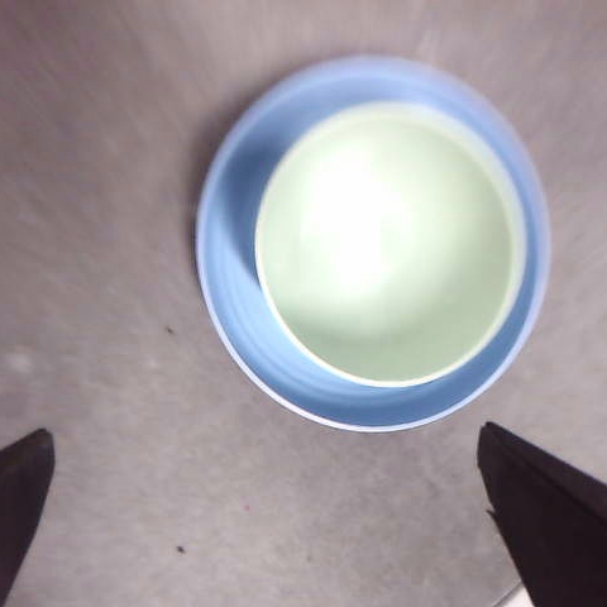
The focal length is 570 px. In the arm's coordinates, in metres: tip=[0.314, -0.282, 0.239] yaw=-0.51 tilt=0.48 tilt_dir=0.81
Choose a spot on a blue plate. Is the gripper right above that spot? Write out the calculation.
Blue plate: pixel (330, 87)
Spot straight below the gripper: (223, 394)
Gap right in the image ≈ 0.059 m
Gap up in the image ≈ 0.176 m
Image right, in the arm's axes = (cos(yaw), sin(yaw)) = (cos(-0.51), sin(-0.51)) = (0.873, -0.488)
Image up, in the arm's axes = (-sin(yaw), cos(yaw)) = (0.488, 0.873)
Move = gap right * image right + gap up * image up = 0.059 * (0.873, -0.488) + 0.176 * (0.488, 0.873) = (0.137, 0.125) m
Goal = tip + move = (0.314, -0.282) + (0.137, 0.125) = (0.451, -0.157) m
Length of the move = sqrt(0.137^2 + 0.125^2) = 0.185 m
Lined up (within 0.02 m)? 0.185 >= 0.02, so no
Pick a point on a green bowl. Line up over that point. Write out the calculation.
Green bowl: pixel (390, 245)
Spot straight below the gripper: (223, 394)
Gap right in the image ≈ 0.098 m
Gap up in the image ≈ 0.088 m
Image right, in the arm's axes = (cos(yaw), sin(yaw)) = (cos(-0.51), sin(-0.51)) = (0.873, -0.488)
Image up, in the arm's axes = (-sin(yaw), cos(yaw)) = (0.488, 0.873)
Move = gap right * image right + gap up * image up = 0.098 * (0.873, -0.488) + 0.088 * (0.488, 0.873) = (0.128, 0.029) m
Goal = tip + move = (0.314, -0.282) + (0.128, 0.029) = (0.442, -0.253) m
Length of the move = sqrt(0.128^2 + 0.029^2) = 0.131 m
Lined up before moving (within 0.02 m)? 0.131 >= 0.02, so no
